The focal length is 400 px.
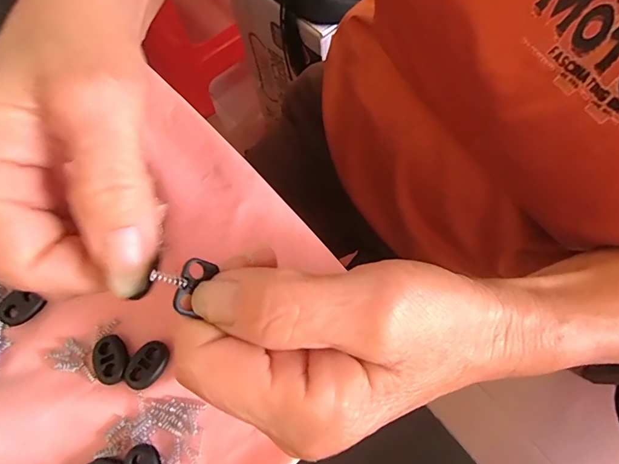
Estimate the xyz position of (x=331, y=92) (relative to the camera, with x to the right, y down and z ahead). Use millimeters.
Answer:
(19, -121, 348)

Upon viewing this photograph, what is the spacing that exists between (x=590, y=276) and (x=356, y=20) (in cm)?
25.4

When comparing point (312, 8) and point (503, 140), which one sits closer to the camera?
point (503, 140)

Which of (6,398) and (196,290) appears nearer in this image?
(196,290)

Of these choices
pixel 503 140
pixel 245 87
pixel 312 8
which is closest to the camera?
pixel 503 140

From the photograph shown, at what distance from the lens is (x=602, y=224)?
199 mm

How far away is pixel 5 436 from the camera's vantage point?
0.176m

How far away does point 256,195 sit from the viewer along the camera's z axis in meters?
0.210

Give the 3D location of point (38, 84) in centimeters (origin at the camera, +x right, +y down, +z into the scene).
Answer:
(-8.1, -4.4, 12.0)

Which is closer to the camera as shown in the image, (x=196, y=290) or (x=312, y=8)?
(x=196, y=290)

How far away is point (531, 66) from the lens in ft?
0.607

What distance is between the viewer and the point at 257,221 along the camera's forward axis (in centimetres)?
20.6

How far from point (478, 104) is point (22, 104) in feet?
0.666

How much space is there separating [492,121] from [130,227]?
0.610 ft

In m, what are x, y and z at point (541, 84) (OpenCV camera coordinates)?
(0.107, -0.068, 0.184)

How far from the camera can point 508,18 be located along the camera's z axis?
7.25 inches

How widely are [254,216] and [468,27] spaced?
0.142m

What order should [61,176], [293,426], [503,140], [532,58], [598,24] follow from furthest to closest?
[503,140], [532,58], [598,24], [61,176], [293,426]

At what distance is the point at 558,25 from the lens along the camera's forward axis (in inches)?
6.81

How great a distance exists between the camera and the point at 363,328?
0.354ft

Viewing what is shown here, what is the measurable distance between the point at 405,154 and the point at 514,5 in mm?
117

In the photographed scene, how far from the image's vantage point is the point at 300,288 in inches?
4.33
